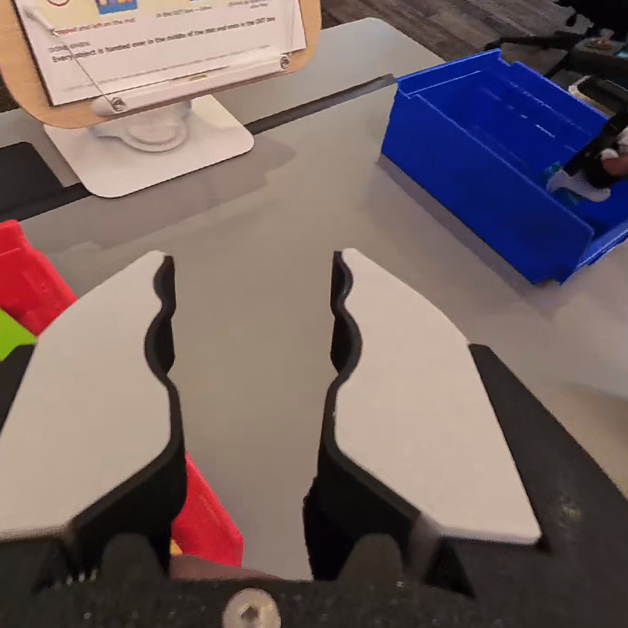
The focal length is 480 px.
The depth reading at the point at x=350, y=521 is 7.5 centimetres.
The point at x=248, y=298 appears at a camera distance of 47.3 centimetres.
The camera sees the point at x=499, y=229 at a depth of 57.5 centimetres.
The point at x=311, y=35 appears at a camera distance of 51.8 centimetres.
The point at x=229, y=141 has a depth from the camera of 59.2 centimetres.
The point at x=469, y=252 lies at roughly 58.6 centimetres from the camera.
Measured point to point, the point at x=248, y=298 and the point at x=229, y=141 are 24.3 centimetres apart.
